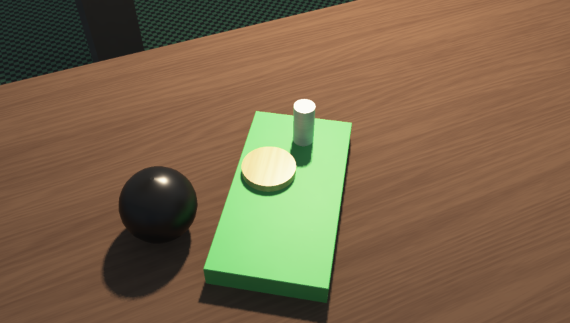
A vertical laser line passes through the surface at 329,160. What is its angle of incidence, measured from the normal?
About 0 degrees
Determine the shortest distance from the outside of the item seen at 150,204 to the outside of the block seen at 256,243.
About 2.1cm
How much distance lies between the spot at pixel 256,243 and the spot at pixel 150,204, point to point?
About 9.3cm
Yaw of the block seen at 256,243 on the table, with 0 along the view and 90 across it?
About 10 degrees
